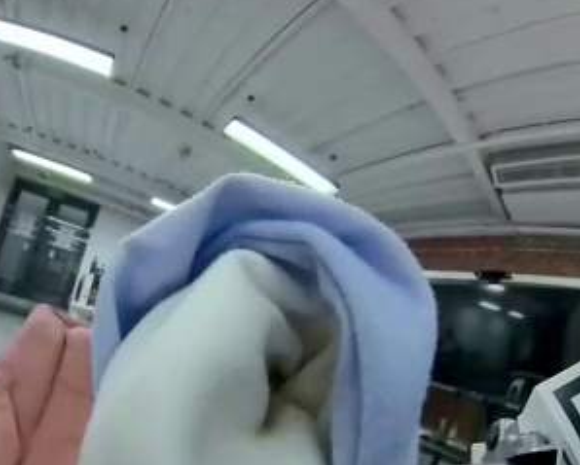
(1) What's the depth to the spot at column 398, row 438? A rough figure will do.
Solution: 5 cm.
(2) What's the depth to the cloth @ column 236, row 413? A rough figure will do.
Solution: 5 cm.
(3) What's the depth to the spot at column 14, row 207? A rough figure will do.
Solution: 331 cm.
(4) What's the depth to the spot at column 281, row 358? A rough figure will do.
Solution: 6 cm.
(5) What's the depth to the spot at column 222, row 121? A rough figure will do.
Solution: 300 cm.
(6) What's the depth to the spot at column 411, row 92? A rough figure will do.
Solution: 218 cm.
